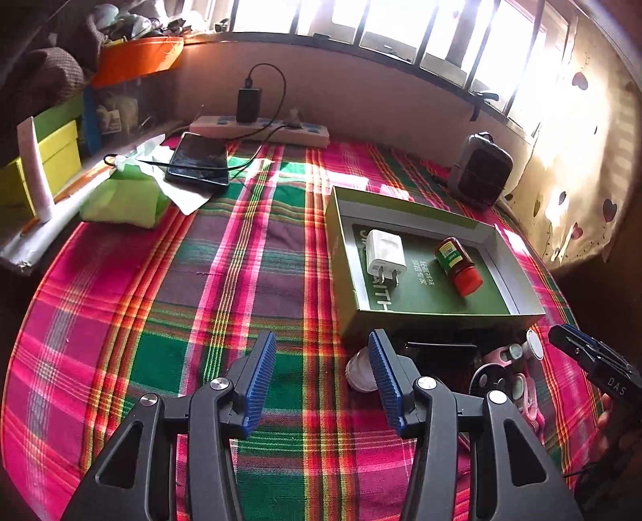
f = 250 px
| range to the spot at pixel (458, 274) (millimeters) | 219 |
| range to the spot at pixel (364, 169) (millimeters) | 382 |
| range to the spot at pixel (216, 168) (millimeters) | 250 |
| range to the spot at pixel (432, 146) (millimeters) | 508 |
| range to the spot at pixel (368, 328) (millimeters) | 157 |
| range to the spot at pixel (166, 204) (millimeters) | 199 |
